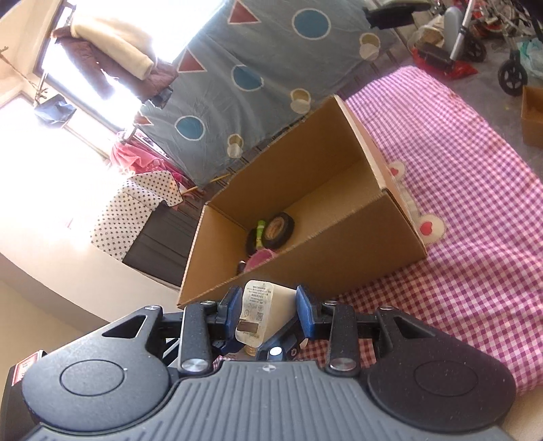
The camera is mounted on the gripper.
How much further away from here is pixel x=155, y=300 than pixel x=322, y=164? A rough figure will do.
64 cm
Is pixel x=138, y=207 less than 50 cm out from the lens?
No
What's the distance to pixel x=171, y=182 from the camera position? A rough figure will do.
140 cm
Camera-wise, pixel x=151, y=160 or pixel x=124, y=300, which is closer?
Pixel x=124, y=300
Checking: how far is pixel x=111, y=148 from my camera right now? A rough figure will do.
167 cm
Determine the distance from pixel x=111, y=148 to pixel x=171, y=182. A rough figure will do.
83 cm
